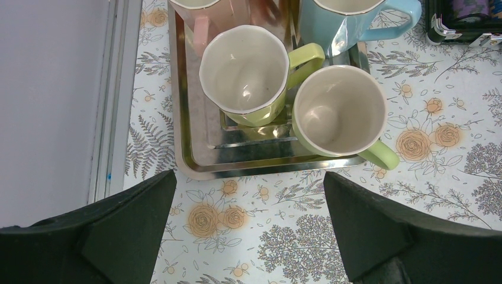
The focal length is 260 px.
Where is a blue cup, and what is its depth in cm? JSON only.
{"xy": [348, 18], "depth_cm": 22.9}
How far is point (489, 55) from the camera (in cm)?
30.9
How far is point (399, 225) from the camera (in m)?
0.073
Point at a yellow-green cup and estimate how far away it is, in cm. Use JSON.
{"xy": [244, 73], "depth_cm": 32.2}
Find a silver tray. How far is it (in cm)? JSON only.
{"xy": [192, 160], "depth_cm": 34.0}
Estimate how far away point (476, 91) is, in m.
0.306
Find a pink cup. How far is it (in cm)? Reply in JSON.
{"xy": [216, 14], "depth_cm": 25.3}
